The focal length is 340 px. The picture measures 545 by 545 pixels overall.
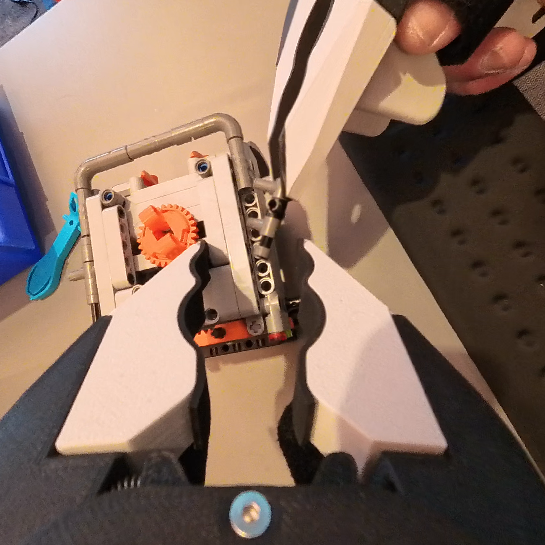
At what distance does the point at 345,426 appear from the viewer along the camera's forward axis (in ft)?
0.215

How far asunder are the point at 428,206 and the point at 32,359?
0.326 metres

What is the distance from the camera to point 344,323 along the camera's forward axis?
0.298 feet

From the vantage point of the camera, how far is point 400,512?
50 millimetres

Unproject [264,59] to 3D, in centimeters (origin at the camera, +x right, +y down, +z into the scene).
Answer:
(-0.8, -16.7, 27.0)

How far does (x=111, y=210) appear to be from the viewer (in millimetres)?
153

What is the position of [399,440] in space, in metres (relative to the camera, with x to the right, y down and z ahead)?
(0.023, 0.031, 0.064)

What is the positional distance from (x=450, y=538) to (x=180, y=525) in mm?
38

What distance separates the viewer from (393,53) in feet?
0.422

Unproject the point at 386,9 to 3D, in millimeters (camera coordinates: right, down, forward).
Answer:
(35, -82, 109)

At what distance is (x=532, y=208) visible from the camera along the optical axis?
0.656ft

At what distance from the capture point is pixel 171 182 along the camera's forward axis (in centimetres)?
15.7

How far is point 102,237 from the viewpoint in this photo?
0.499ft

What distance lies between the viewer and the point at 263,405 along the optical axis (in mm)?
231
